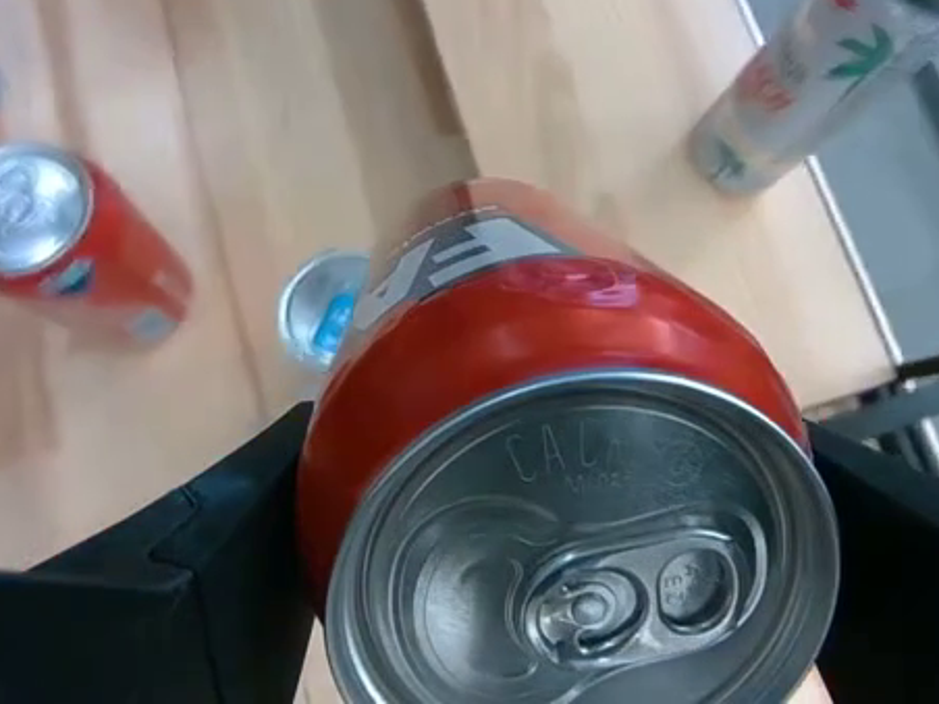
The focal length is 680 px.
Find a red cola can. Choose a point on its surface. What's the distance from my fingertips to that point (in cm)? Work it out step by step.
Where the fingertips would meet: pixel (563, 439), depth ≈ 10.9 cm
Red cola can: pixel (566, 507), depth ≈ 6.4 cm
Ahead = object depth - fingertip depth = 6.4 - 10.9 = -4.5 cm
Right of the fingertips ≈ -0.4 cm
Down from the fingertips ≈ -0.1 cm
Straight-line distance = sqrt(ahead^2 + right^2 + down^2) = sqrt((-4.5)^2 + (-0.4)^2 + (-0.1)^2) = 4.5 cm
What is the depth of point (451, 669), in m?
0.067
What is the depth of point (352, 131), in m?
0.417
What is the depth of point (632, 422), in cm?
6.3
